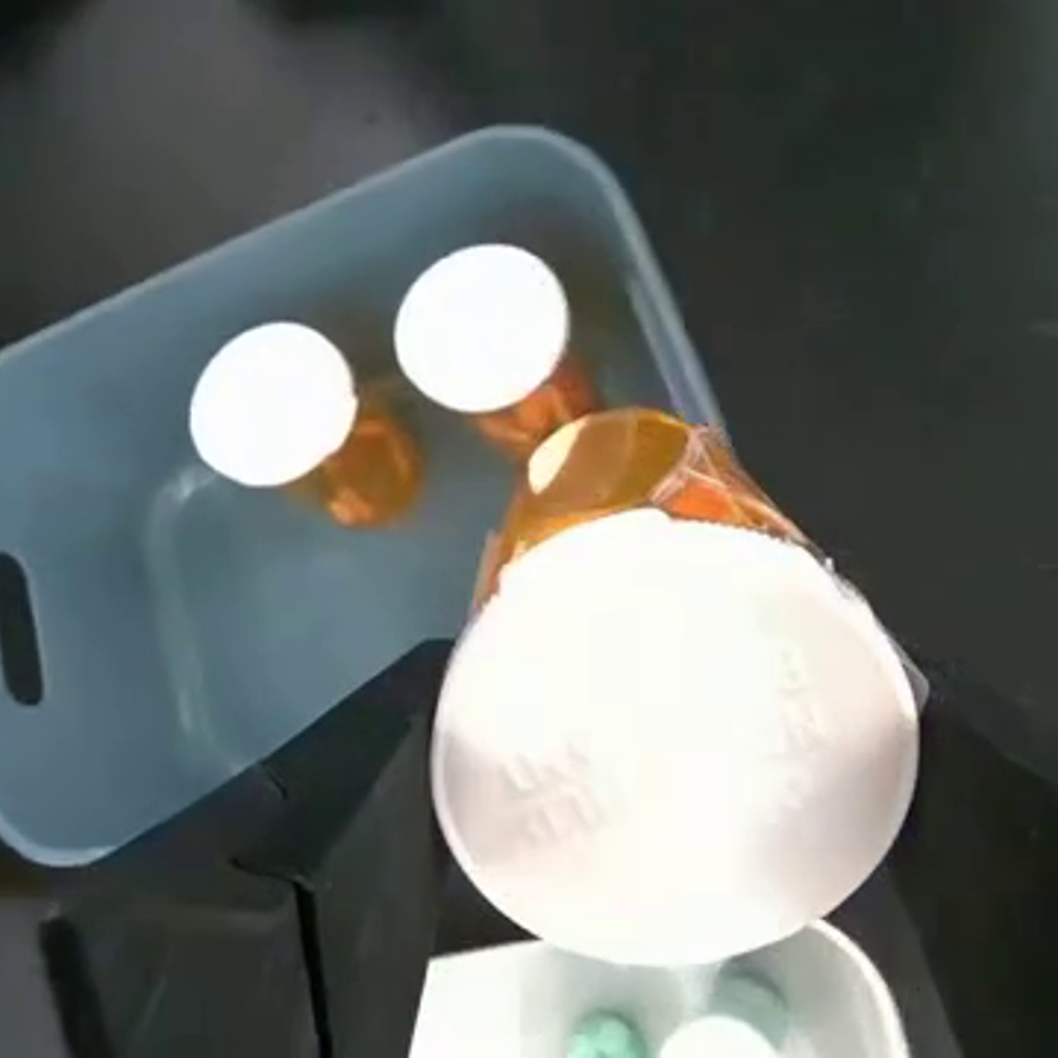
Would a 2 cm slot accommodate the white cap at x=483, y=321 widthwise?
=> No.
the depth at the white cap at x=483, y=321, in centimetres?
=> I'd say 24.4 cm.
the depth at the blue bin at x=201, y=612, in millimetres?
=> About 316 mm.
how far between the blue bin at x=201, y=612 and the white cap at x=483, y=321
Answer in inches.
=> Roughly 5.9 in in a straight line.
